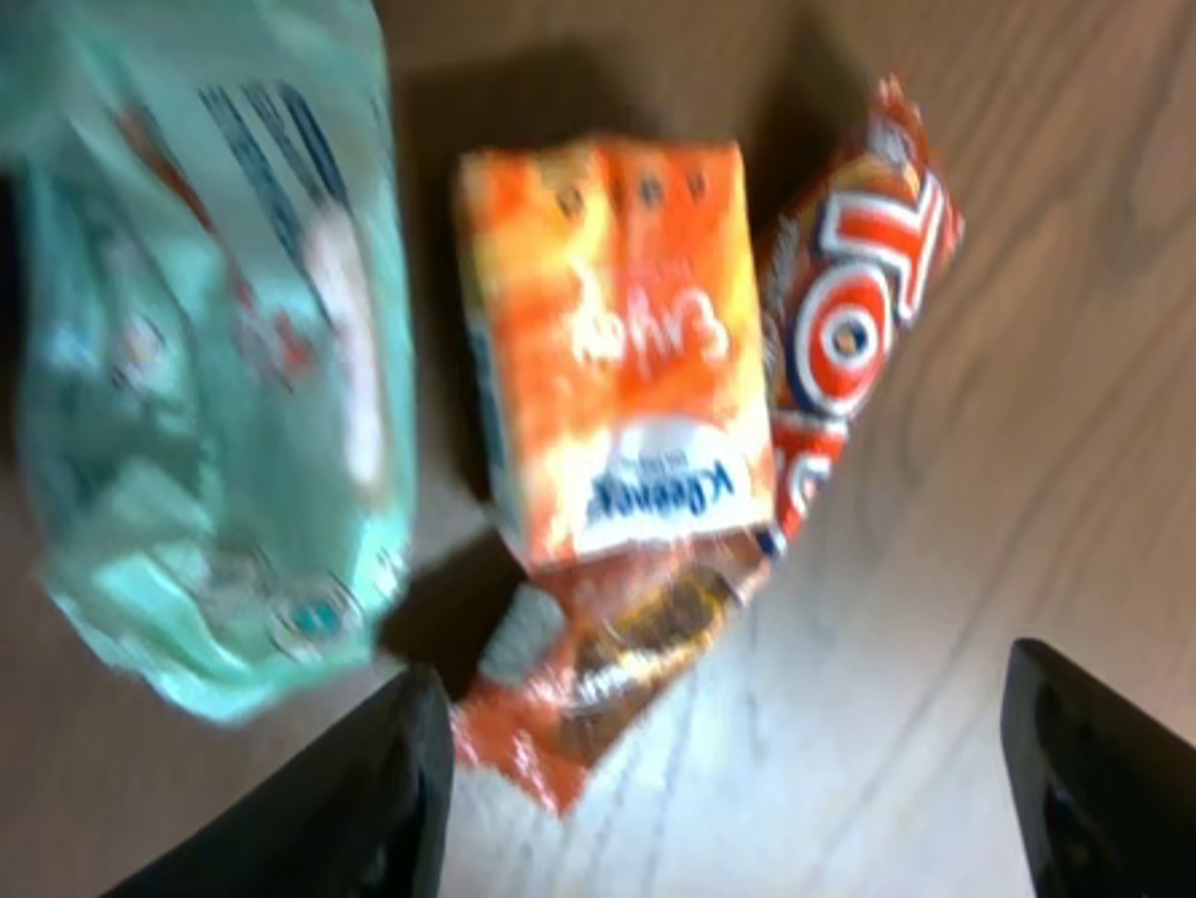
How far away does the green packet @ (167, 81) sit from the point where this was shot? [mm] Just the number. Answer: 107
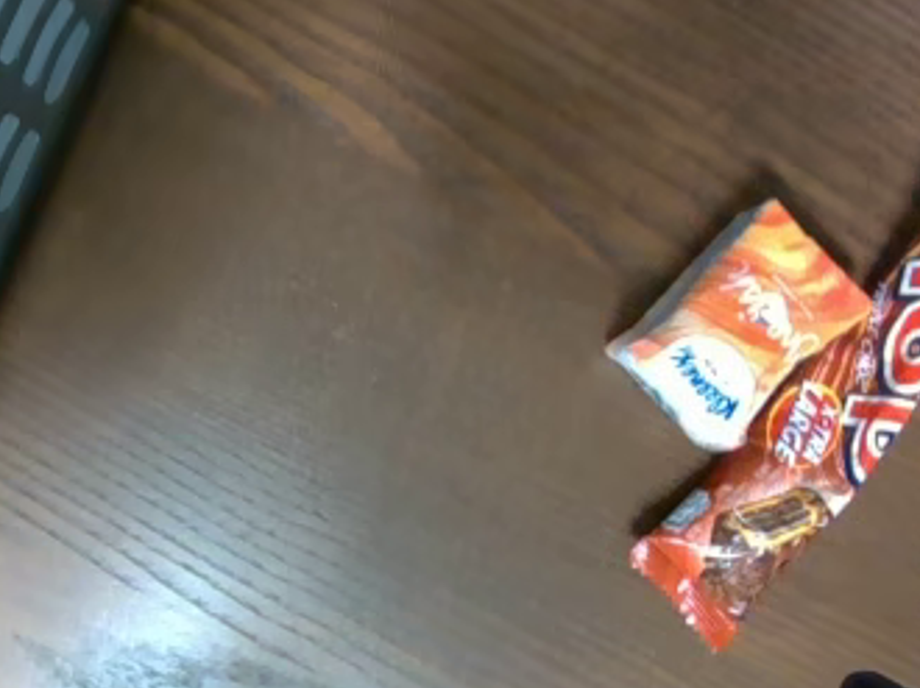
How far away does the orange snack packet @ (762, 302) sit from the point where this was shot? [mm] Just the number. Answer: 298
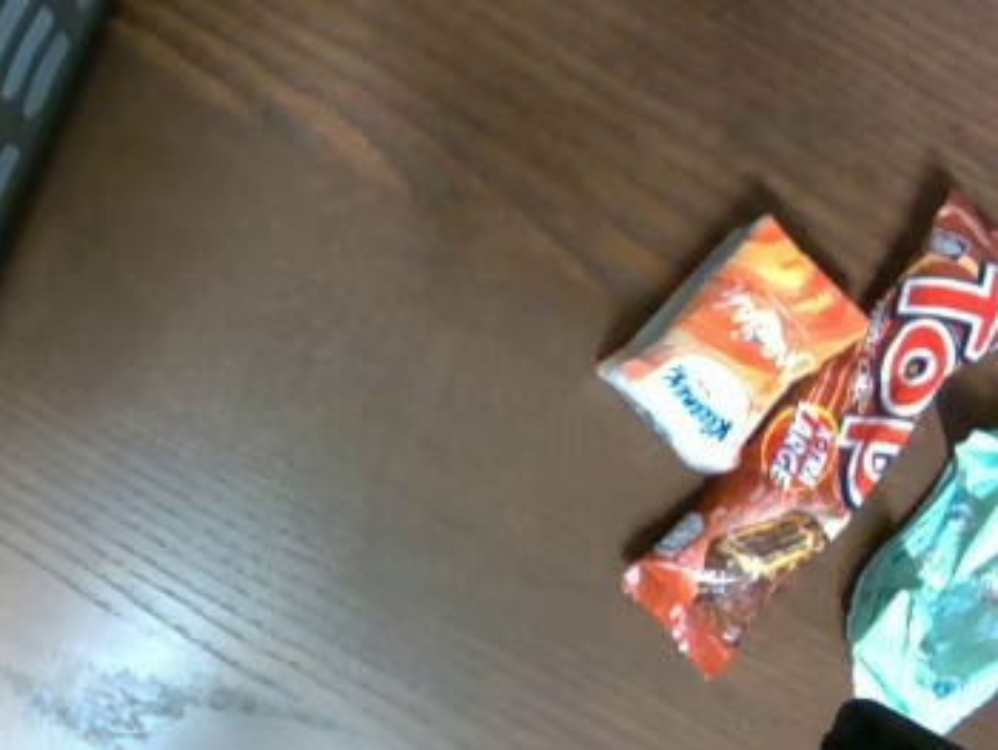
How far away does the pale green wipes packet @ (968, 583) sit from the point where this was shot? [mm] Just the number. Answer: 305
